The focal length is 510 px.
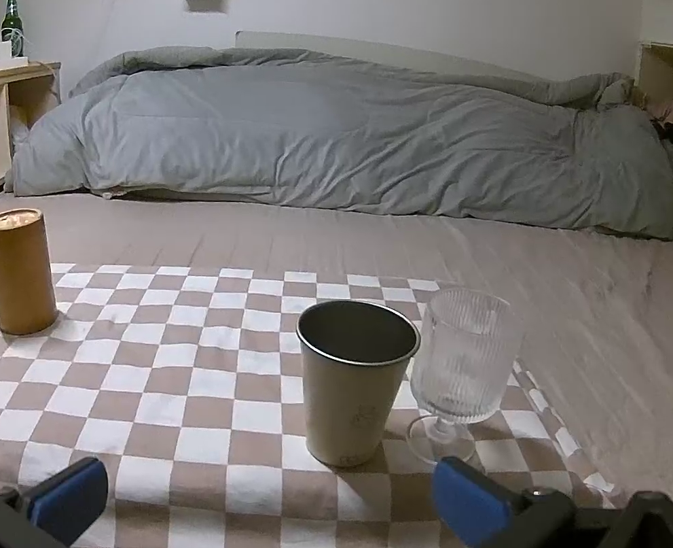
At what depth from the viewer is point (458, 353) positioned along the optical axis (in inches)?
12.85

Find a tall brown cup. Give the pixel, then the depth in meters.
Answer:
[18, 270], 0.428 meters

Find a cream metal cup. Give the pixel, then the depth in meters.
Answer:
[355, 379], 0.306 meters

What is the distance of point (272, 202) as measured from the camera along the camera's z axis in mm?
1172

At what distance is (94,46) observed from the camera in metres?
1.337

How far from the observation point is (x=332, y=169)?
3.859ft

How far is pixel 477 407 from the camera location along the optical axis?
338 mm

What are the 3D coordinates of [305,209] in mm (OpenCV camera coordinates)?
(-70, -151, 1172)

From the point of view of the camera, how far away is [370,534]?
1.070 feet

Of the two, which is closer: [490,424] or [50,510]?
[50,510]

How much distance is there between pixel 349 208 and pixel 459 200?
27.9cm

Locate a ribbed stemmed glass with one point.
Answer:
(460, 371)

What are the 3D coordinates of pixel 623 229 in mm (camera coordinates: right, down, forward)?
(805, -144, 1238)

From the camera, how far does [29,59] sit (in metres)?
1.309

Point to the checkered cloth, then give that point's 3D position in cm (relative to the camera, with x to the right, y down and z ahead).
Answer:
(181, 366), at (-14.1, 8.3, 43.7)

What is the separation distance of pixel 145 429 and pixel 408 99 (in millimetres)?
1196

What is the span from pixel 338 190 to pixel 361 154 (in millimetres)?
110

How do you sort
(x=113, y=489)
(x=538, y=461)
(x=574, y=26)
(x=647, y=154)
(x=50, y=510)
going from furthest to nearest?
(x=574, y=26) > (x=647, y=154) > (x=538, y=461) > (x=113, y=489) > (x=50, y=510)

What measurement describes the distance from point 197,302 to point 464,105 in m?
1.078

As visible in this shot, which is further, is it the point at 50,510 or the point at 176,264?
the point at 176,264

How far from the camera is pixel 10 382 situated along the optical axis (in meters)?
0.376
